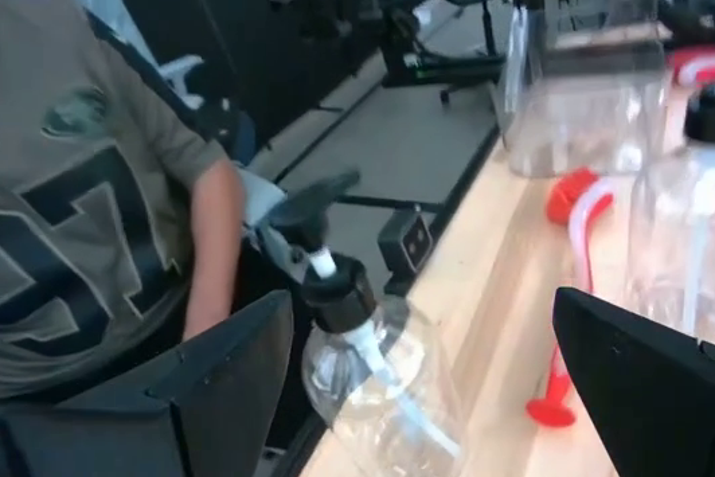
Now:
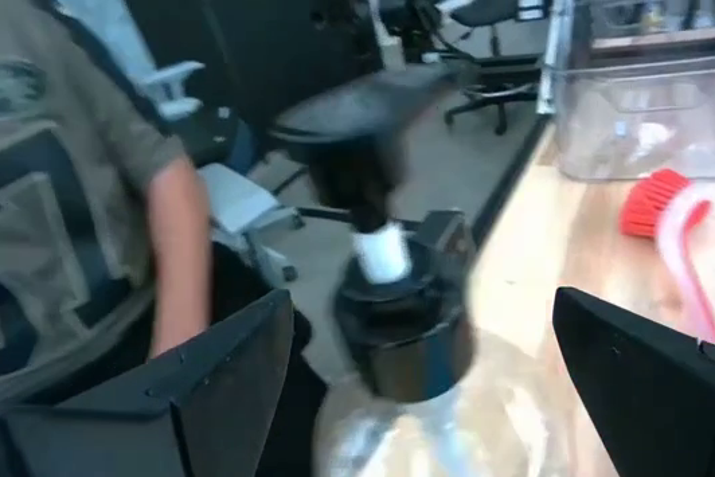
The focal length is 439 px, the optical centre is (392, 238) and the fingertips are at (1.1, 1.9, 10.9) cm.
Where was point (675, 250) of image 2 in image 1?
[578, 234]
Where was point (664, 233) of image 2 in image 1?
[572, 220]
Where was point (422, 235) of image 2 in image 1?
[388, 230]
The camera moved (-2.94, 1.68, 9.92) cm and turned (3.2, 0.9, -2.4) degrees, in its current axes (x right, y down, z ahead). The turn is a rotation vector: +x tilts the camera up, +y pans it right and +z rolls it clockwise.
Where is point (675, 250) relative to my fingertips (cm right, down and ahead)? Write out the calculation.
Same point in image 1: (578, 234)
Lens distortion: small
Corrected for the turn = (578, 234) rotated by (-3.2, -0.9, 2.4) degrees = (570, 266)
Disparity in x = 570 - 675 = -105 px
Pixels from centre = 570 - 392 = 178 px
Depth = (focal length * move right - pixels from centre * move ahead) / disparity = (439 * (-2.94) - 178 * 9.92) / (-105) = (-1290.66 - 1765.76) / (-105) = -3056.42 / (-105) = 29.1 cm
Right of the camera ~ 19.0 cm
Down from the camera ~ 0.8 cm
Offset = (right, down, depth) - fingertips = (19.0, 0.8, 29.1) - (1.1, 1.9, 10.9) = (17.9, -1.1, 18.2) cm
Between the fingers? no
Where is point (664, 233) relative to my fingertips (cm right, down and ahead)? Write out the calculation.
Same point in image 1: (572, 220)
Lens distortion: small
Corrected for the turn = (572, 220) rotated by (-3.2, -0.9, 2.4) degrees = (564, 252)
Disparity in x = 564 - 664 = -100 px
Pixels from centre = 564 - 392 = 172 px
Depth = (focal length * move right - pixels from centre * move ahead) / disparity = (439 * (-2.94) - 172 * 9.92) / (-100) = (-1290.66 - 1706.24) / (-100) = -2996.9 / (-100) = 30.0 cm
Right of the camera ~ 18.8 cm
Down from the camera ~ -0.4 cm
Offset = (right, down, depth) - fingertips = (18.8, -0.4, 30.0) - (1.1, 1.9, 10.9) = (17.7, -2.3, 19.1) cm
Between the fingers? no
